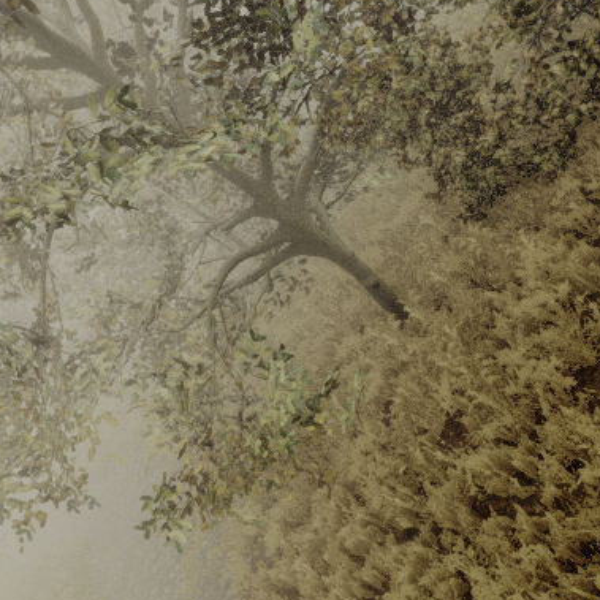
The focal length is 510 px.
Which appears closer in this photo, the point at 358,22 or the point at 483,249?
the point at 483,249

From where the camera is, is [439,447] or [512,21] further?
[439,447]

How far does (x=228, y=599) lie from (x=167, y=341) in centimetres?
396

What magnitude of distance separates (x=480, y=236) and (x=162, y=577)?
8063 millimetres

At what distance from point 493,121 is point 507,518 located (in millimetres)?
4298

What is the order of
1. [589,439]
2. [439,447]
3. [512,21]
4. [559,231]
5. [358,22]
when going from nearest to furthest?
[589,439]
[512,21]
[439,447]
[559,231]
[358,22]

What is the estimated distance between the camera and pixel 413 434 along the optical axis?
6286 millimetres

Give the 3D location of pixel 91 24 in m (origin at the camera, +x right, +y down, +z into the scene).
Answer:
(-2.45, -3.23, 5.44)

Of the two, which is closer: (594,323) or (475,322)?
(594,323)

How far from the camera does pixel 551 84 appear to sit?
21.3 ft

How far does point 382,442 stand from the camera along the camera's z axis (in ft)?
20.9

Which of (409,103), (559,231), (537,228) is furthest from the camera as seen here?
(537,228)

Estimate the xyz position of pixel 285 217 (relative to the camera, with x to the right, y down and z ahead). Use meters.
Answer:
(-0.24, -1.15, 6.94)

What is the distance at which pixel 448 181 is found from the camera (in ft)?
21.4

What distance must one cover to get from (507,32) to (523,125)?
1.13 meters

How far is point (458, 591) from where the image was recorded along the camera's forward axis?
4.84 metres

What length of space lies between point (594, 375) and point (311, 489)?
3.66m

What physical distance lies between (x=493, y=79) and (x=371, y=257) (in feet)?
14.6

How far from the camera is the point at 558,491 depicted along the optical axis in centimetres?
476

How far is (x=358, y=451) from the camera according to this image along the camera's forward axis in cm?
612

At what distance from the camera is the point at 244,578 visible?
7.45 metres

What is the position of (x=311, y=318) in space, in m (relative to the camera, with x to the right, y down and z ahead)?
(0.15, 0.35, 10.41)

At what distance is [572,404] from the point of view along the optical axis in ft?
16.6
